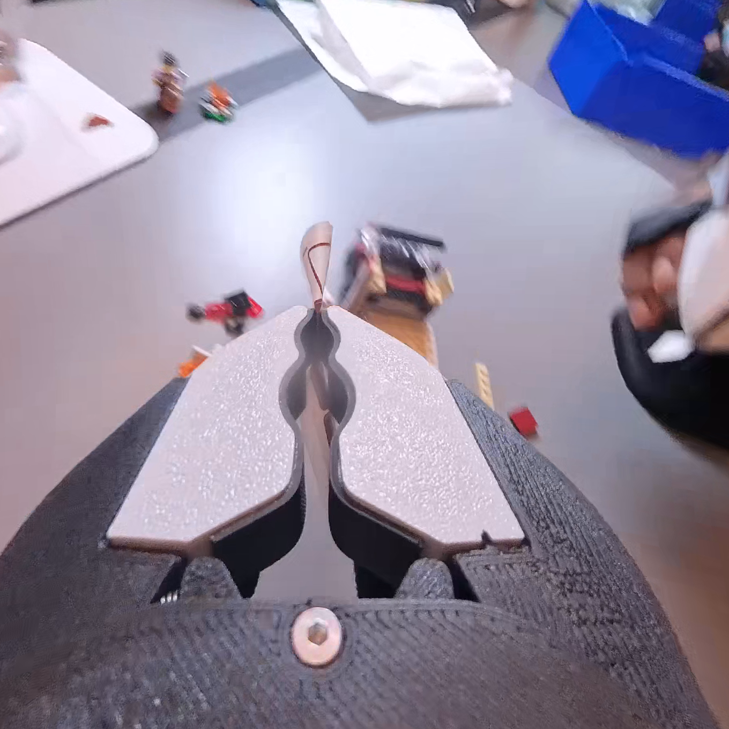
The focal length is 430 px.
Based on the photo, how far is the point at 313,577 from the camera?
224 mm

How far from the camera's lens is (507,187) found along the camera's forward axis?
0.481m

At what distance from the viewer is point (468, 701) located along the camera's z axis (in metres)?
0.048

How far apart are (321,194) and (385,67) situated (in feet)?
0.670

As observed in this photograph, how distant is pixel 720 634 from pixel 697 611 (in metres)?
0.017

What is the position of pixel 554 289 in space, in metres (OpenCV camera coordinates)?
(0.172, -0.071, 0.419)

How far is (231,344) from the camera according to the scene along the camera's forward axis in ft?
0.340

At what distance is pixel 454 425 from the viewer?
0.088 meters

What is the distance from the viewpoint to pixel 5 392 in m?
0.203

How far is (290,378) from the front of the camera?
0.314 ft

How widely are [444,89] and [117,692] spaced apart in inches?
23.48

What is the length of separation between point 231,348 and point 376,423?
0.137 feet

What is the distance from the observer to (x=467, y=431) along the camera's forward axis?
0.086 metres

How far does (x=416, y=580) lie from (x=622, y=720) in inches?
0.93

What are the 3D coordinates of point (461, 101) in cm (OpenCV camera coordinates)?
(11.3, -32.2, 52.6)

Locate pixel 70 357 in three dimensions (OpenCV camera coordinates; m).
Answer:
(-0.165, -0.004, 0.223)

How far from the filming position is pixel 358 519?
71 millimetres
